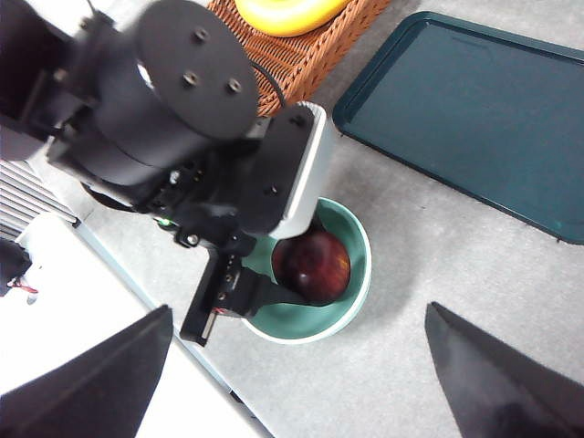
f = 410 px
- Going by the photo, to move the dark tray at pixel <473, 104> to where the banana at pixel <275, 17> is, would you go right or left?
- left
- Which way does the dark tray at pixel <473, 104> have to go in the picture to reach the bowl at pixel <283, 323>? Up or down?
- down
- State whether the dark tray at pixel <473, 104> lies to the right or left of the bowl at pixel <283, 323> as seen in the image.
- right
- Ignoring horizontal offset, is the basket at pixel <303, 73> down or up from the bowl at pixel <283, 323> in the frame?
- up
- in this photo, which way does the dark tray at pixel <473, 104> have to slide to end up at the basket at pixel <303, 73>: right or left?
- left
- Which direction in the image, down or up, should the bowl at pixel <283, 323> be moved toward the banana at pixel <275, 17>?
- up
